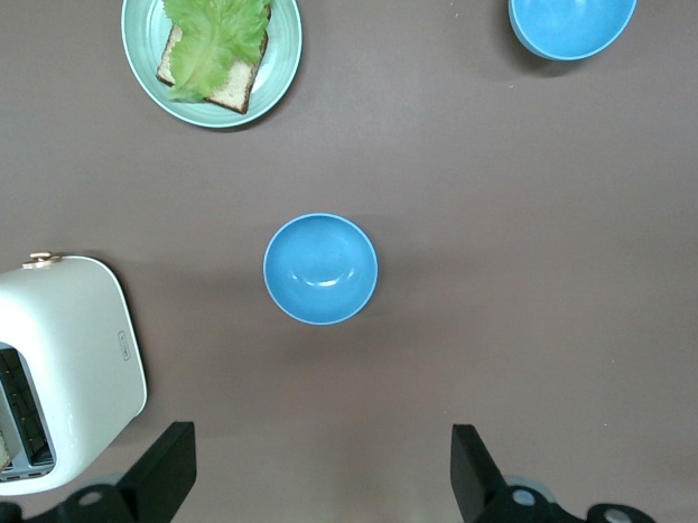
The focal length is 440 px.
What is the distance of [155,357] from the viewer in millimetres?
586

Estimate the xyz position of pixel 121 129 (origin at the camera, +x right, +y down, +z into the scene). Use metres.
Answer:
(-0.274, -0.159, 0.526)

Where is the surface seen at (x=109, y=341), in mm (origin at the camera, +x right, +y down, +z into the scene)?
(-283, 94, 511)

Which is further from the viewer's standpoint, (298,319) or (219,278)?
(219,278)

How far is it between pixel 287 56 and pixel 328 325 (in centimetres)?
33.2

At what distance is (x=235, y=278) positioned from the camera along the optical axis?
56.3 centimetres

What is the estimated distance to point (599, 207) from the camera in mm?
545

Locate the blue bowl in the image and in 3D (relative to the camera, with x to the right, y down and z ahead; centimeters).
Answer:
(319, 270), at (-3.7, 1.2, 55.3)

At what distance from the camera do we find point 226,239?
0.55 m

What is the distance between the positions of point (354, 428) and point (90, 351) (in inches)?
13.75

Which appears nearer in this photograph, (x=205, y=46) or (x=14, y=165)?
(x=205, y=46)

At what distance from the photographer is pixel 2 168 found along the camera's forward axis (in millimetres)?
535

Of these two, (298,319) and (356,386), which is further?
(356,386)

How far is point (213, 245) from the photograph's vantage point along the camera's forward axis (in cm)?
55.5

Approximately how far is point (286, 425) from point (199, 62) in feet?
1.55

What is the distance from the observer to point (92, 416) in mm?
464

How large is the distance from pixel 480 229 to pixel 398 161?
134 millimetres

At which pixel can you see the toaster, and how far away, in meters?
(57, 370), 0.424 meters

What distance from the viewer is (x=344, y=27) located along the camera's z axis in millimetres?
503
